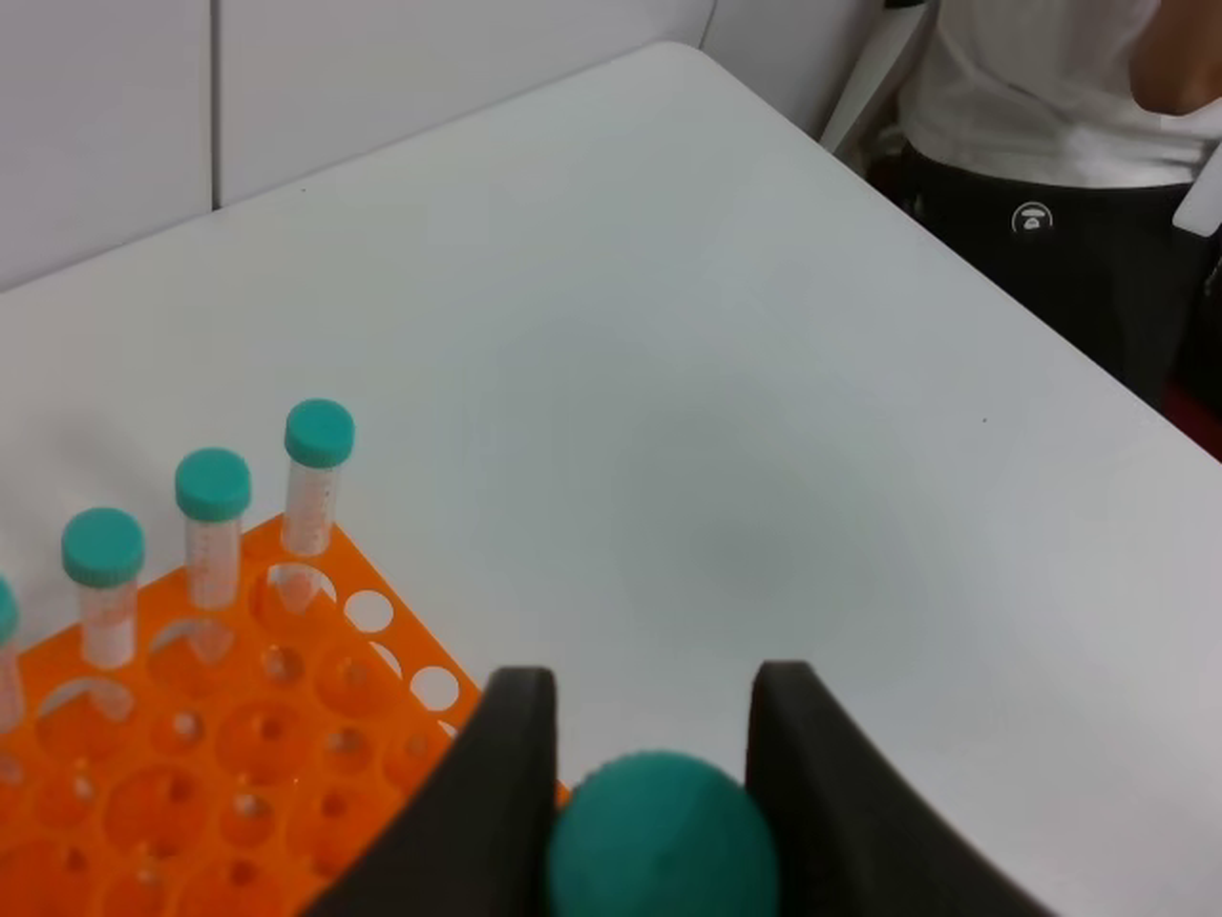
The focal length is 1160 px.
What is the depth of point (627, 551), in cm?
43.7
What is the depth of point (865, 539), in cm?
47.1
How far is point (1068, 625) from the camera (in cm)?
46.7
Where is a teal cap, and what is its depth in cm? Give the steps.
Position in the image: (661, 841)
Endpoints: (554, 833), (768, 833)
Span in pixels = 768 - 554 = 214 px
Actual span ≈ 1.8 cm
Distance from the camera = focal length × actual span / span in pixels = 1160 × 1.8 / 214 = 9.8 cm
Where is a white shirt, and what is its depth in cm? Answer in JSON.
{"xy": [1072, 115], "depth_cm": 71.1}
